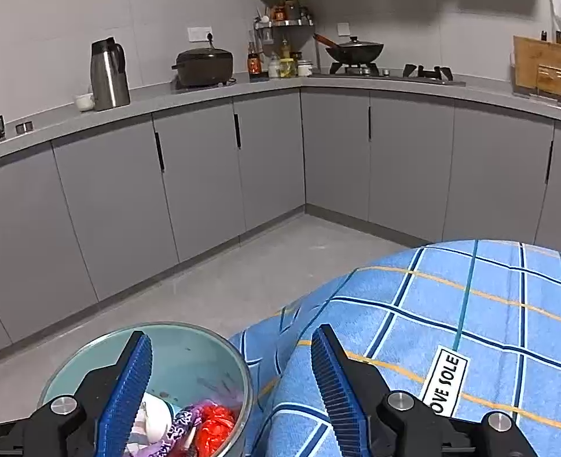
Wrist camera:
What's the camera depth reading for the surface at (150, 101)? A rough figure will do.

About 1.2 m

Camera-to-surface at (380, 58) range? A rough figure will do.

About 1.9 m

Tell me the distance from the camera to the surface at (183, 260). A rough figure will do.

About 1.5 m

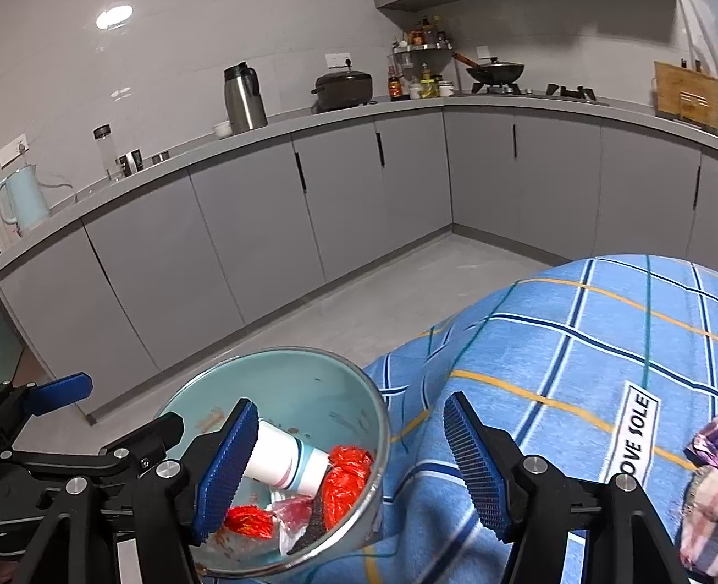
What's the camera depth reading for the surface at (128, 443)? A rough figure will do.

About 0.1 m

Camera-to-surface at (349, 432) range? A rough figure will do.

About 0.3 m

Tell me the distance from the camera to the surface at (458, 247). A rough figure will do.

About 1.7 m

